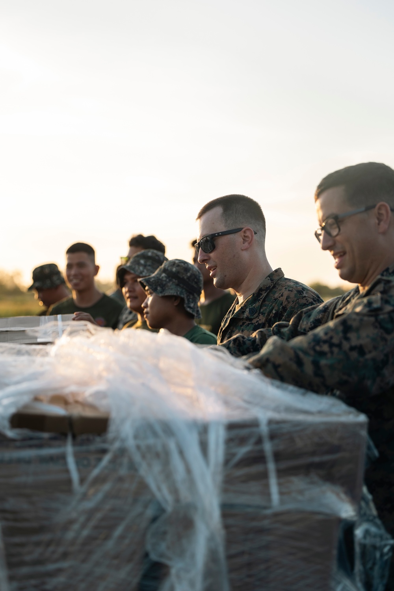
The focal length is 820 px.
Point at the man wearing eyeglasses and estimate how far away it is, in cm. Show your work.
Location: (246, 267)
Endpoints: (214, 199), (272, 324)
Apparent size = sqrt((272 - 214)**2 + (324 - 199)**2) = 138 px
Actual size ~ 36.5 cm
Depth = focal length * actual size / apparent size = 820 * 36.5 / 138 = 216.9 cm
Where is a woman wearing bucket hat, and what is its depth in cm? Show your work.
Location: (175, 301)
Endpoints: (161, 265), (192, 342)
Apparent size = sqrt((192 - 161)**2 + (342 - 265)**2) = 83 px
Actual size ~ 23.3 cm
Depth = focal length * actual size / apparent size = 820 * 23.3 / 83 = 230.2 cm
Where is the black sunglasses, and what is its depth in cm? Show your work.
Location: (209, 241)
Endpoints: (196, 248), (253, 230)
Apparent size = sqrt((253 - 196)**2 + (248 - 230)**2) = 60 px
Actual size ~ 16.2 cm
Depth = focal length * actual size / apparent size = 820 * 16.2 / 60 = 221.4 cm
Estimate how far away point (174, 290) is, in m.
2.285
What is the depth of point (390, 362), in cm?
143.4
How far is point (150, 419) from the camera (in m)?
1.308
